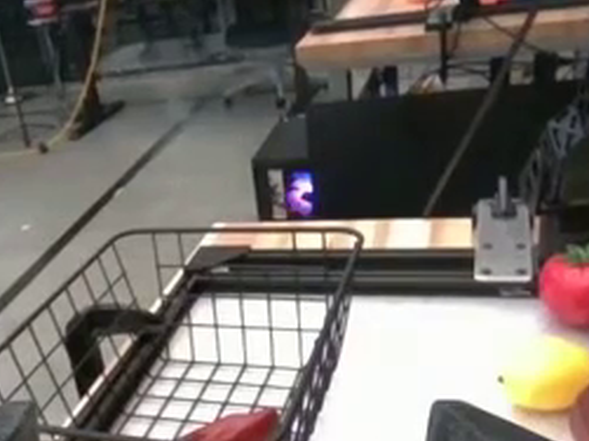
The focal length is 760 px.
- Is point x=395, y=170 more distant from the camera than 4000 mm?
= No.
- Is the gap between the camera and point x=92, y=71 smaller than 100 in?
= No.
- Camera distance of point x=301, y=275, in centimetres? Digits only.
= 81.1
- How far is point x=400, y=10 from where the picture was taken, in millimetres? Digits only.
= 2261
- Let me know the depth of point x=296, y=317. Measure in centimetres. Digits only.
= 75.3
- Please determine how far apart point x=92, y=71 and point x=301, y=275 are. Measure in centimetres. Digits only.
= 456.1
